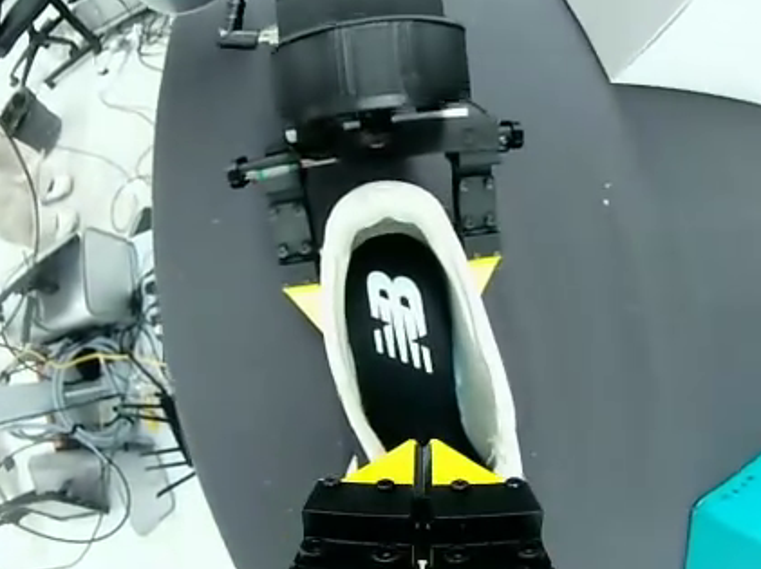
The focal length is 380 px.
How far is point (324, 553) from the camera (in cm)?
6.9
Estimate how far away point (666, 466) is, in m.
0.27
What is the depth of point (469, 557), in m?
0.07
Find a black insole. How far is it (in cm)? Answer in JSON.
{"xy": [396, 282], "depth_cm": 21.3}
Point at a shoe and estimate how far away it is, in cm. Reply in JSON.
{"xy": [413, 351], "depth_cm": 21.4}
